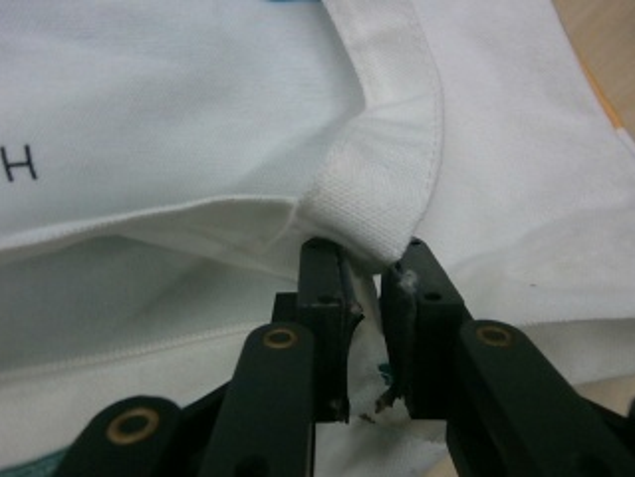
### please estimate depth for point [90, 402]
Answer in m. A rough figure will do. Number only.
0.10

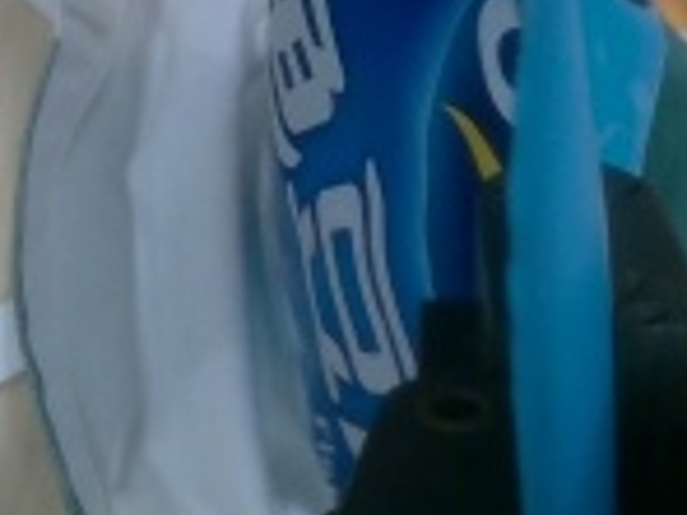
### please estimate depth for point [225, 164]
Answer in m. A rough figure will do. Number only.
0.28

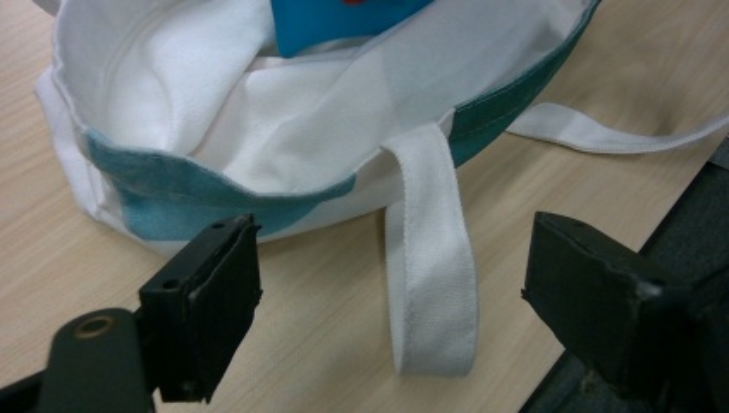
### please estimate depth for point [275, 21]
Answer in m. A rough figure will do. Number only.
0.17

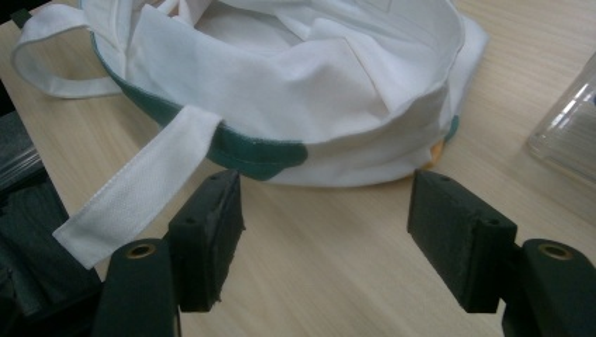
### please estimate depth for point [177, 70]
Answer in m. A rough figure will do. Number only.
0.21

